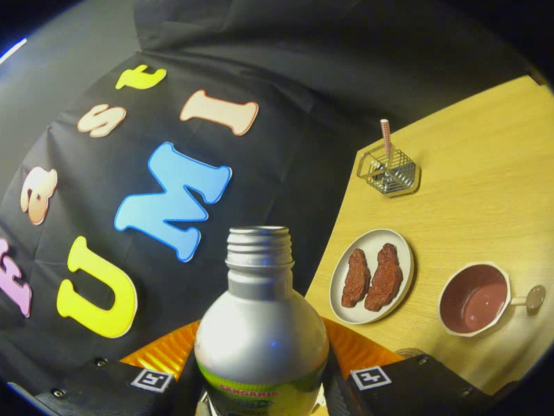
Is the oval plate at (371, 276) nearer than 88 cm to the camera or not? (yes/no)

yes

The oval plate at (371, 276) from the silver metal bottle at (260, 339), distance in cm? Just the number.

34.1

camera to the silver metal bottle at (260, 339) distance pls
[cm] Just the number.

7.5

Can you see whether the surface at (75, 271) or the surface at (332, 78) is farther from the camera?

surface at (332, 78)

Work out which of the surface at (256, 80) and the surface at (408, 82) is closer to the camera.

surface at (408, 82)

